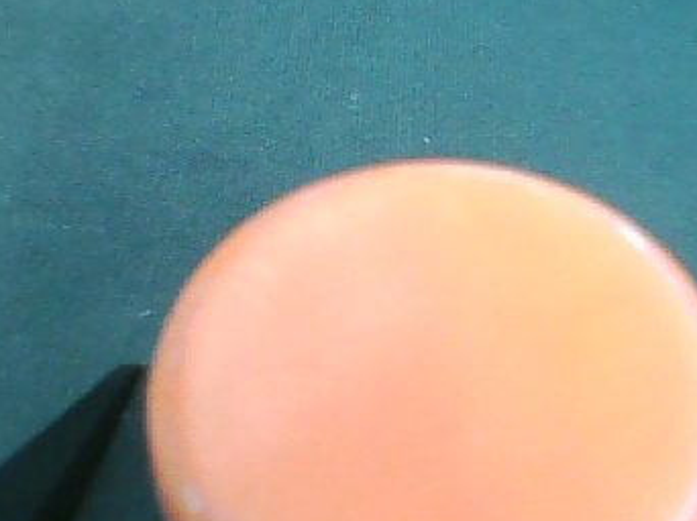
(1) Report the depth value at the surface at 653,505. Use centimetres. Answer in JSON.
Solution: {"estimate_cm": 7.1}
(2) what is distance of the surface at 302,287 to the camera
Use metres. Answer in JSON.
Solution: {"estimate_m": 0.085}
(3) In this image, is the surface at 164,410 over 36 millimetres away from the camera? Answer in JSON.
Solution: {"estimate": true}
